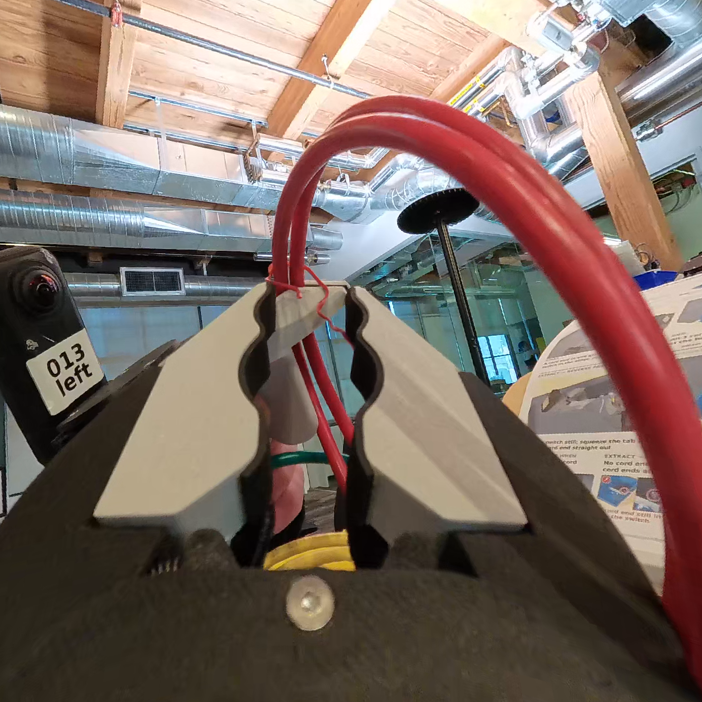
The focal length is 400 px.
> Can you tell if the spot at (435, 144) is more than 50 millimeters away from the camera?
Yes.
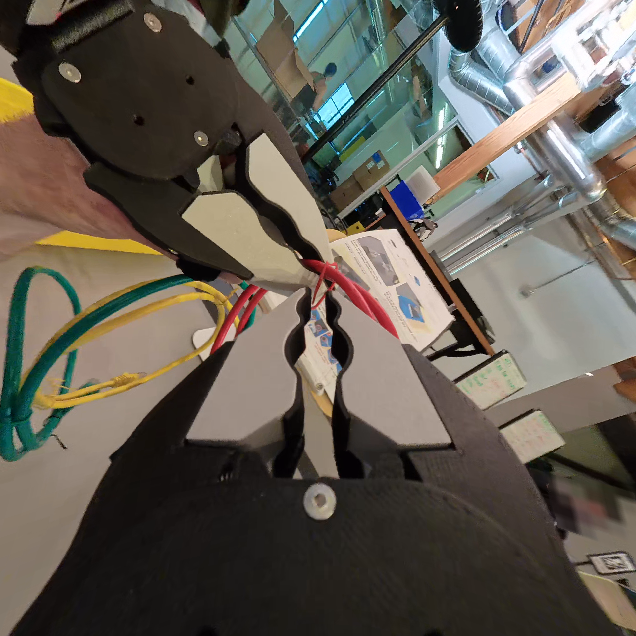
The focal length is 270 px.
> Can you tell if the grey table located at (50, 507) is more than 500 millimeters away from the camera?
No.
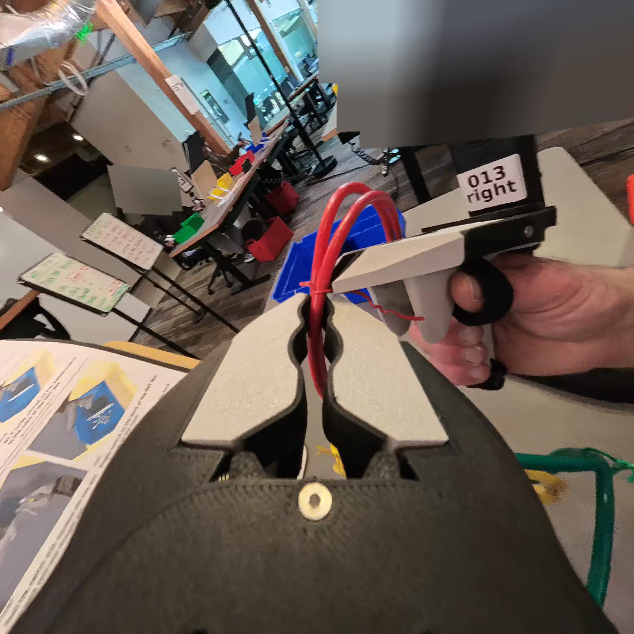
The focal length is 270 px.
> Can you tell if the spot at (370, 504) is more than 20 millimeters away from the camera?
Yes.
